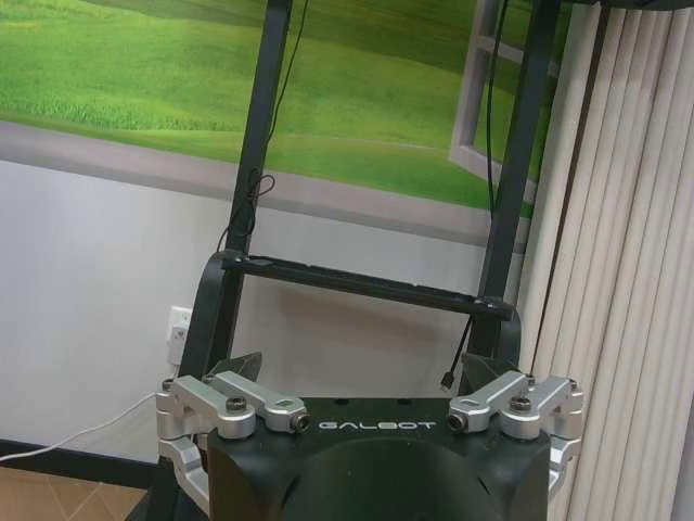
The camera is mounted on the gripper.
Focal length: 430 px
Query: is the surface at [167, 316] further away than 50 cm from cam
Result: yes
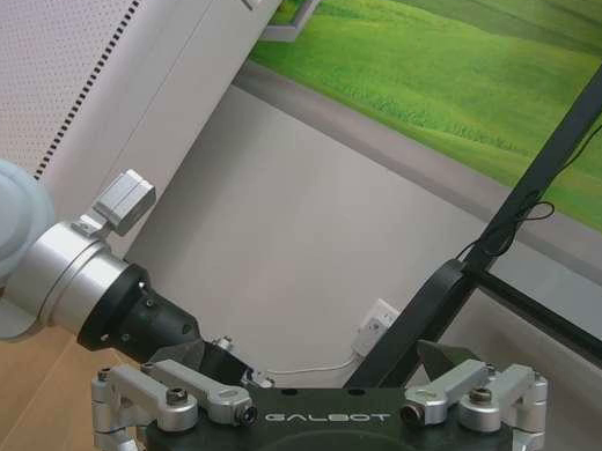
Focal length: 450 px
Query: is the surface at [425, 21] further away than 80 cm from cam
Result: yes
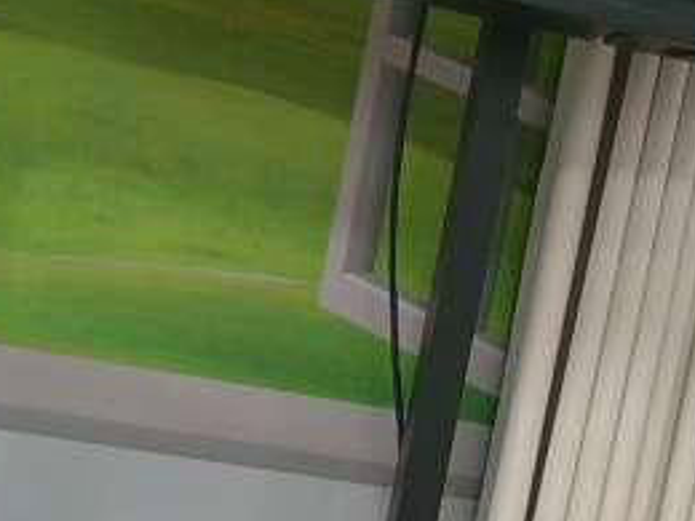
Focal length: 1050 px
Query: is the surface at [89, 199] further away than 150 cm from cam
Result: no
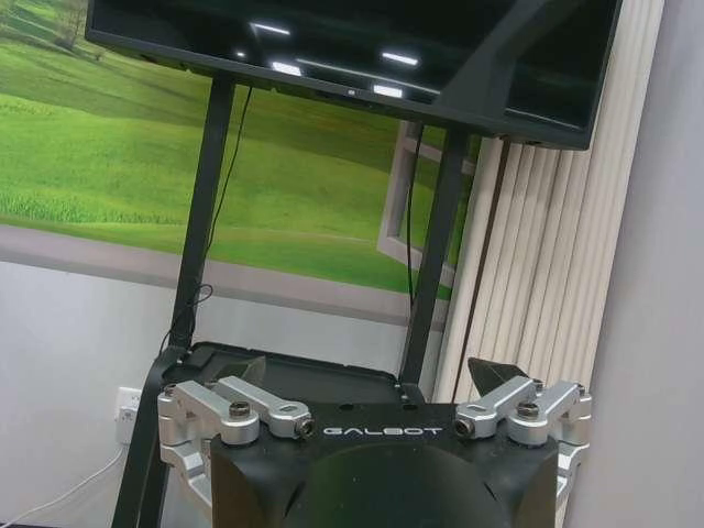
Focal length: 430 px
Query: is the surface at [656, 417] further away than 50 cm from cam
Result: yes
